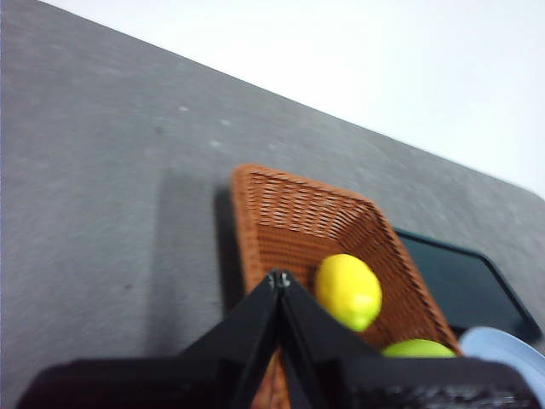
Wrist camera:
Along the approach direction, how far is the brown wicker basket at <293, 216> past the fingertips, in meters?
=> The brown wicker basket at <293, 216> is 0.287 meters ahead.
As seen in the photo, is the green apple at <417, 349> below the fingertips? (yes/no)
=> Yes.
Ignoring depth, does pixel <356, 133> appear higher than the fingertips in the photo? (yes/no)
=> Yes.
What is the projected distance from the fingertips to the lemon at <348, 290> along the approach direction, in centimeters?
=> Close to 16.9 centimeters.
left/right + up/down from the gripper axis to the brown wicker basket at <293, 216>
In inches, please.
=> Aligning the claw with the brown wicker basket at <293, 216> in the gripper's own frame takes 0.6 inches right and 3.6 inches down.
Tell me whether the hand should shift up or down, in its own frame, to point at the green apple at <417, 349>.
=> For pointing at the green apple at <417, 349>, the required vertical shift in the gripper's own frame is down.
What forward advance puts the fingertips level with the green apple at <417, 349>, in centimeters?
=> 12.1 centimeters more.
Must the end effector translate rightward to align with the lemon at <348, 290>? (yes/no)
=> yes
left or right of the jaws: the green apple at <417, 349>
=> Pretty sure it's right.
